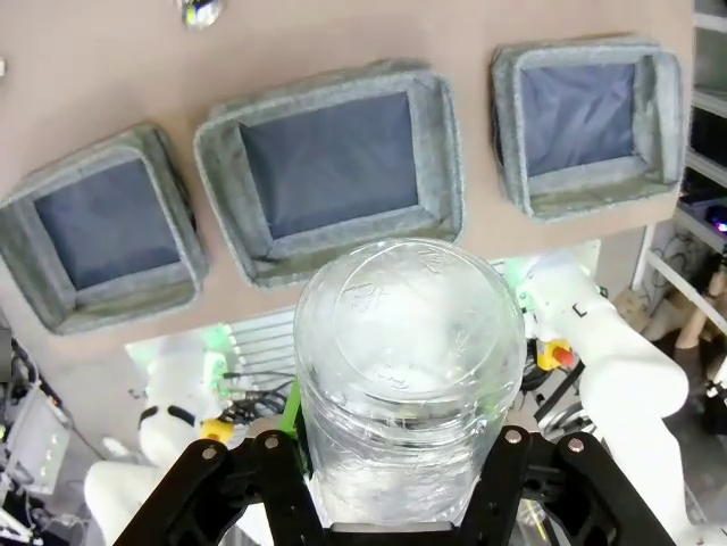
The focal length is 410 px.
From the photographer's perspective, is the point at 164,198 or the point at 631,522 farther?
the point at 164,198

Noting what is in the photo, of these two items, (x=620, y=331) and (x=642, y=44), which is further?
(x=620, y=331)

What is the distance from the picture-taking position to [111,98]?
410mm

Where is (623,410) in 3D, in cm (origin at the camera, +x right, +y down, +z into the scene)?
(38.4, 19.8, 51.7)

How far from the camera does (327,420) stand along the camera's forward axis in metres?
0.10

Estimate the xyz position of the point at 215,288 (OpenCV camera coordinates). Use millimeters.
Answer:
(-227, 15, 585)

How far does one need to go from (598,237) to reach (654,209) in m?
0.14

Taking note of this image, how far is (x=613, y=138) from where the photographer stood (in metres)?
0.53

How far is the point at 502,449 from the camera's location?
0.320 feet

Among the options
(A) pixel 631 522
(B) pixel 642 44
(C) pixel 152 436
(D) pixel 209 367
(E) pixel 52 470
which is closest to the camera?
(A) pixel 631 522

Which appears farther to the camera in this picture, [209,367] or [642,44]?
[209,367]

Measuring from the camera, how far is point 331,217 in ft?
1.80

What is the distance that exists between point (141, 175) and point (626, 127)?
705 mm

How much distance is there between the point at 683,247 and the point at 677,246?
0.05 meters

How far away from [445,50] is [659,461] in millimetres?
654

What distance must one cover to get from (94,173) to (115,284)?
0.18 m

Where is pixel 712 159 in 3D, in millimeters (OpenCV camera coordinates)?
(1463, -502, 1254)

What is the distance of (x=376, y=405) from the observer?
9.2cm

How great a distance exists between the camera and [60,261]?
50.6cm

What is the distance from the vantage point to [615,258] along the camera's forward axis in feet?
6.10

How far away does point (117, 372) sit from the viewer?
1.77 meters

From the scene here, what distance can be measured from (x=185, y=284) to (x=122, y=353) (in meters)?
1.52

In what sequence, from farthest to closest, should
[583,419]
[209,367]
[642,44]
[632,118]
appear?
[583,419]
[209,367]
[632,118]
[642,44]
